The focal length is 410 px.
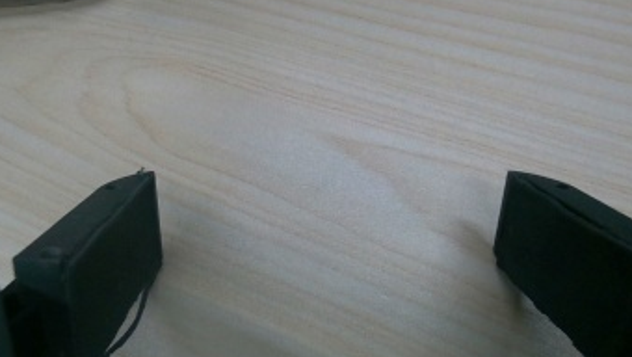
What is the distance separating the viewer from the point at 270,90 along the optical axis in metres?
0.13

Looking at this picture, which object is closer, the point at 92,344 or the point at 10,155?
the point at 92,344

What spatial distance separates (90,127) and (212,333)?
0.07 meters

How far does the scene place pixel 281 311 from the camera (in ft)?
0.33

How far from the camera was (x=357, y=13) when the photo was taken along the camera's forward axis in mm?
145

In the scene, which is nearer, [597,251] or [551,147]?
[597,251]

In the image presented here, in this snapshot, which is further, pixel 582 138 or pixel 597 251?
pixel 582 138

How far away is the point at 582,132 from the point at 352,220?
0.251 feet

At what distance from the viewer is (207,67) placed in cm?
13.2

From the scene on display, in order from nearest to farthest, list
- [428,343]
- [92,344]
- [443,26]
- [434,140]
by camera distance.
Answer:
[92,344]
[428,343]
[434,140]
[443,26]

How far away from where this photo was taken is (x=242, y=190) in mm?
113

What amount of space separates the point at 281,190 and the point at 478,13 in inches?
3.87

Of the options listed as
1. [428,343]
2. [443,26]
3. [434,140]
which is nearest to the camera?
[428,343]

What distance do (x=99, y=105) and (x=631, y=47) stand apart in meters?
0.18

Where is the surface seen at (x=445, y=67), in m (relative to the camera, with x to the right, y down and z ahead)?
(0.043, -0.037, 0.135)

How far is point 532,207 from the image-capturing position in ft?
0.27

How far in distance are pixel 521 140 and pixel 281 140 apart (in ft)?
0.24

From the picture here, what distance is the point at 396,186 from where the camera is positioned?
0.12 meters

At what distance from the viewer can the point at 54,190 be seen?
0.11 m

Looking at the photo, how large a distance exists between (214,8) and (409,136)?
8.5 cm

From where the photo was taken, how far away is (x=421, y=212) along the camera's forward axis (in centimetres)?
11.3

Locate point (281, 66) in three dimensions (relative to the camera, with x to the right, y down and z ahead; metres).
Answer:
(-0.012, -0.038, 0.133)

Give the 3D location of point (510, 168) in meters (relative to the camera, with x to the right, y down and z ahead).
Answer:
(0.056, -0.003, 0.120)
